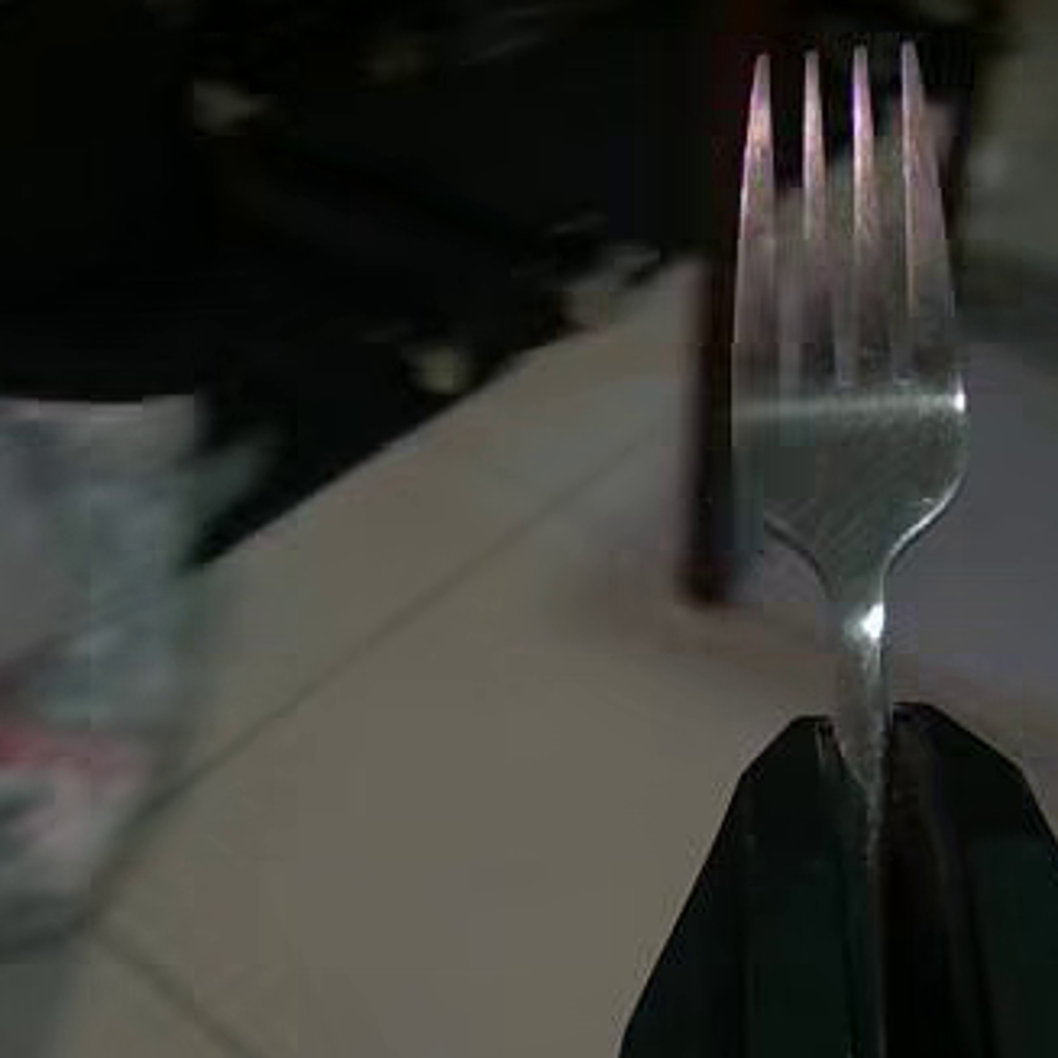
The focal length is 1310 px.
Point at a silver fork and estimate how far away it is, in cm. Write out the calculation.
Position in the image: (846, 334)
Opposite edges: (735, 461), (961, 443)
Apparent size = sqrt((961 - 735)^2 + (461 - 443)^2) = 227 px
Physical size: about 2.0 cm
Depth = focal length * physical size / apparent size = 1310 * 2.0 / 227 = 11.5 cm
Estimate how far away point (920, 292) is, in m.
0.125
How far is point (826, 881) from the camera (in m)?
0.081
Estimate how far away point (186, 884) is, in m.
0.927
